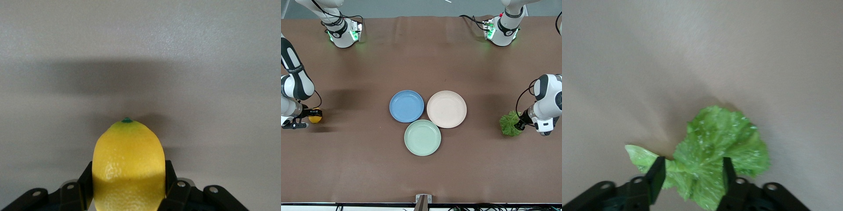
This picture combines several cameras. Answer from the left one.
Prompt: What is the vertical displacement of the lemon at (128, 167) from the gripper axis in the gripper's frame?
a: 2.2 centimeters down
b: 2.2 centimeters up
Response: b

Prompt: how far away is the lemon at (128, 167) from the camera in this shot
a: 42.9 centimeters
b: 11.8 centimeters
c: 6.2 centimeters
d: 22.5 centimeters
Response: b

